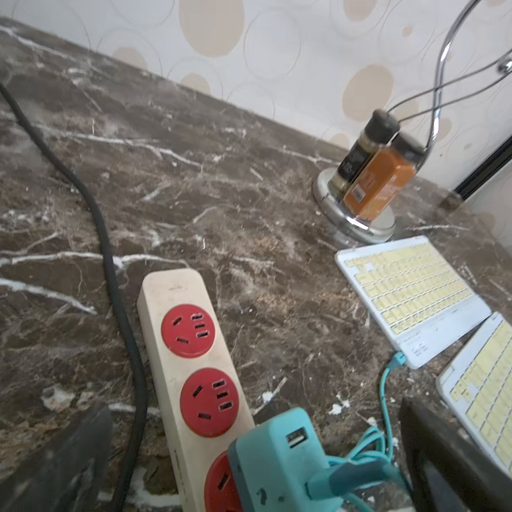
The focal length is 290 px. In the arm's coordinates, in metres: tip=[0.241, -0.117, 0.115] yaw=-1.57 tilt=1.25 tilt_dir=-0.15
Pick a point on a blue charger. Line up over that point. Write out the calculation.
Blue charger: at (278, 461)
Where the gripper would land: (189, 463)
Offset right in the picture ≈ 0.027 m
Offset up in the picture ≈ -0.005 m
Picture right, in the arm's axes = (cos(yaw), sin(yaw)) = (cos(-1.57), sin(-1.57)) = (0.001, -1.000)
Picture up, in the arm's axes = (-sin(yaw), cos(yaw)) = (1.000, 0.001)
Move = offset right × picture right + offset up × picture up = 0.027 × (0.001, -1.000) + (-0.005) × (1.000, 0.001) = (-0.005, -0.027) m
New position = tip + move = (0.241, -0.117) + (-0.005, -0.027) = (0.236, -0.144) m
Length of the move = √((-0.005)² + (-0.027)²) = 0.027 m
Lined up before moving (within 0.02 m)? 0.027 ≥ 0.02, so no
